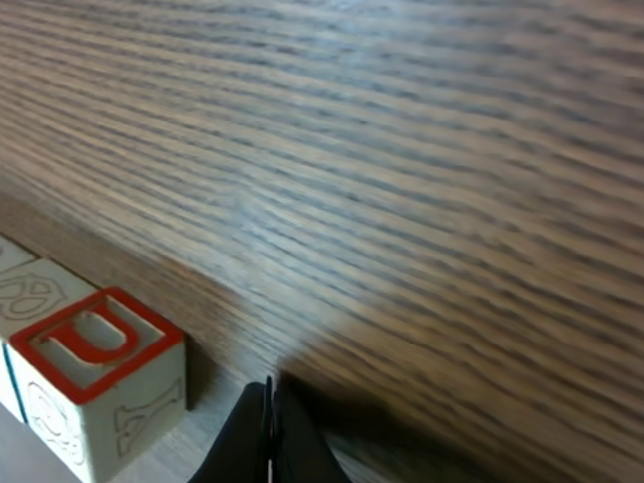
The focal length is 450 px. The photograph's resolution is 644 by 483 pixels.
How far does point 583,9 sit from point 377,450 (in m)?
0.076

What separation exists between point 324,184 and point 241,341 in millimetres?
44

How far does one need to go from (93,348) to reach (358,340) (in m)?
0.061

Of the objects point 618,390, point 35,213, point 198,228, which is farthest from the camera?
point 35,213

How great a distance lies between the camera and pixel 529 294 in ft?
0.204

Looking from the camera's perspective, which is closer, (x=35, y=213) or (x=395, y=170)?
(x=395, y=170)

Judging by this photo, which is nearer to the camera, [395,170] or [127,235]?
[395,170]

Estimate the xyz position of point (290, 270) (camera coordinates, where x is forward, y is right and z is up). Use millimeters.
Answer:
(83, -6, -5)

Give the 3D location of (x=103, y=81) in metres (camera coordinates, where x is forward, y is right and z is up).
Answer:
(0.090, -0.046, 0.034)

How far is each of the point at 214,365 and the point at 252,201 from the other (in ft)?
0.154

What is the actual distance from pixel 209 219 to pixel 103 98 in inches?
1.42

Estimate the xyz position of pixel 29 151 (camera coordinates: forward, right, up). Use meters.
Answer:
(0.117, -0.082, 0.025)

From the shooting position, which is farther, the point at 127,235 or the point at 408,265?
the point at 127,235

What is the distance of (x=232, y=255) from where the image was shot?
0.089m

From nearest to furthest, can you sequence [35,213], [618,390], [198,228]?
[618,390] → [198,228] → [35,213]

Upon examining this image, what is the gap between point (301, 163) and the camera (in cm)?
7.3

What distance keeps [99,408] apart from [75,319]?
2.6 cm

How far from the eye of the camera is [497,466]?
0.075m

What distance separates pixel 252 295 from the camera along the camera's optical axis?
0.090 metres

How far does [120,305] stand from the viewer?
0.112m

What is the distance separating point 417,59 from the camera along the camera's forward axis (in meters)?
0.058

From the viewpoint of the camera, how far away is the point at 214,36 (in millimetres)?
72

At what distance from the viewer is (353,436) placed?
0.090m
